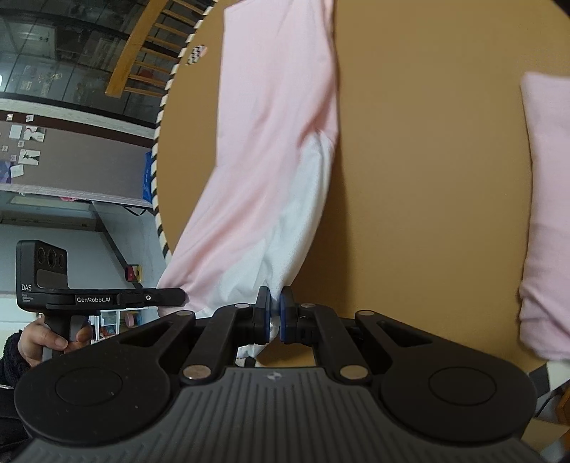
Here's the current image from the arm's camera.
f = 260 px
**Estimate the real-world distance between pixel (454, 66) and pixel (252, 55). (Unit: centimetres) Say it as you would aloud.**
twenty-nine centimetres

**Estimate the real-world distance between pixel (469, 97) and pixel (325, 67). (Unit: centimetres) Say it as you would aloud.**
sixteen centimetres

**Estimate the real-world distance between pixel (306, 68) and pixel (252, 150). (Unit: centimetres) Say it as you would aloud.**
twelve centimetres

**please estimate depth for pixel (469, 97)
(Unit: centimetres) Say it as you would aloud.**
seventeen centimetres

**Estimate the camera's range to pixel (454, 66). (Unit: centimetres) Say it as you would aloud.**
seventeen centimetres

